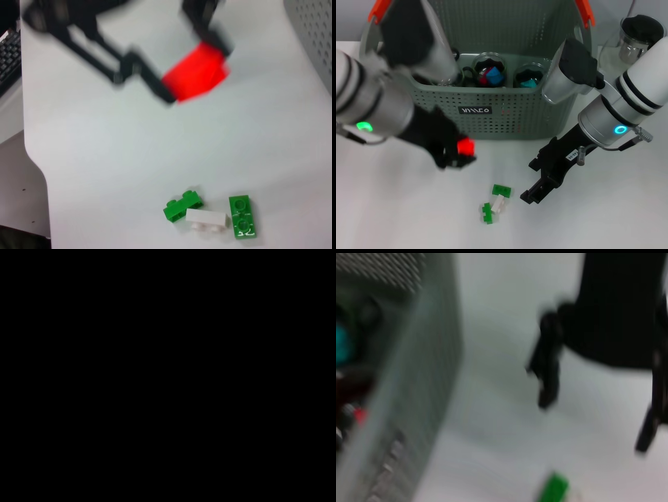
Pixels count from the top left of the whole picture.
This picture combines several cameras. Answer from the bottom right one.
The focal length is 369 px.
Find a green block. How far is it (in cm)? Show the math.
Pixel: (551, 494)
Edges: (542, 489), (562, 499)
Span in pixels = √((562 − 542)² + (499 − 489)²) = 22 px
Real span ≈ 1.8 cm
Depth = focal length × real span / span in pixels = 369 × 1.8 / 22 = 30.2 cm
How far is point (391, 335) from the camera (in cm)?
37.7
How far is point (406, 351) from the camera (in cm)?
20.5
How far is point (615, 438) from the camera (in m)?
0.33
